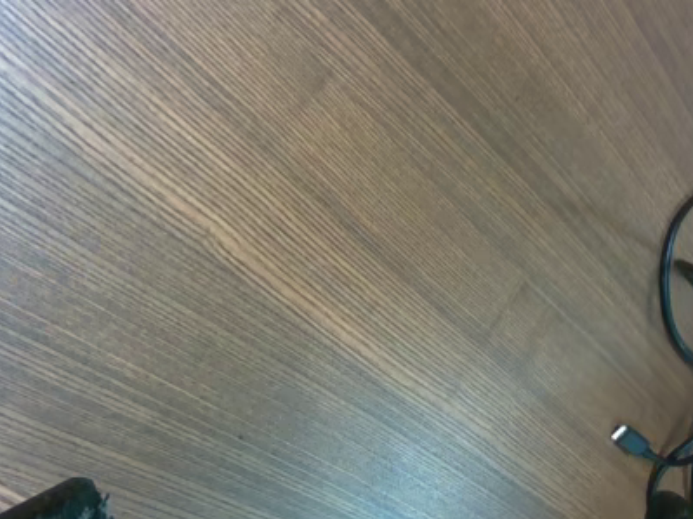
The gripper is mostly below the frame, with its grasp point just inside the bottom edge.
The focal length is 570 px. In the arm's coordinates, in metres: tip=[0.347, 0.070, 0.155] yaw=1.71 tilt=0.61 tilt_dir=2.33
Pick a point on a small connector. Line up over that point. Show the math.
Small connector: at (627, 440)
Going straight down, the gripper lands at: (182, 349)
Offset right in the image ~ 0.312 m
Offset up in the image ~ -0.094 m
Image right, in the arm's axes = (cos(yaw), sin(yaw)) = (cos(1.71), sin(1.71)) = (-0.139, 0.990)
Image up, in the arm's axes = (-sin(yaw), cos(yaw)) = (-0.990, -0.139)
Move = offset right * image right + offset up * image up = 0.312 * (-0.139, 0.990) + (-0.094) * (-0.990, -0.139) = (0.050, 0.322) m
Target = tip + move = (0.347, 0.070) + (0.050, 0.322) = (0.397, 0.392) m
Length of the move = sqrt(0.050**2 + 0.322**2) = 0.326 m
Lined up to begin with (within 0.02 m)? 0.326 >= 0.02, so no
